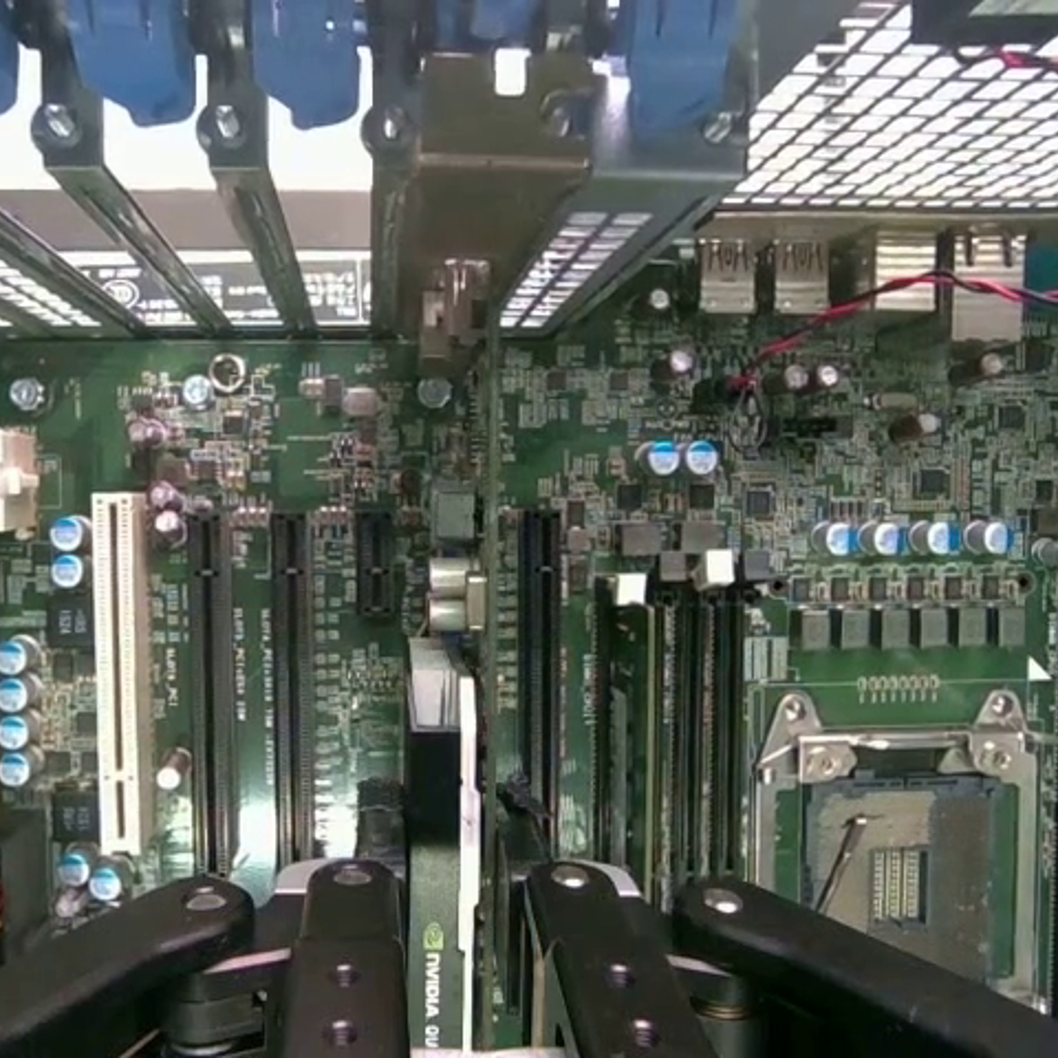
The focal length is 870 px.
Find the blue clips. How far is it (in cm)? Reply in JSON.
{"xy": [122, 56], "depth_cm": 9.4}
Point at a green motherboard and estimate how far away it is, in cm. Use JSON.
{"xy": [344, 439], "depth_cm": 21.7}
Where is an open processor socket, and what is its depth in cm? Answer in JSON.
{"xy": [895, 838], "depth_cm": 22.5}
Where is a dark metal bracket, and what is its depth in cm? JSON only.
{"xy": [461, 201], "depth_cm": 12.0}
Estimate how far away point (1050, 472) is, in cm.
22.4
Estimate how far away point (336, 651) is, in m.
0.218
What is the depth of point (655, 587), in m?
0.206
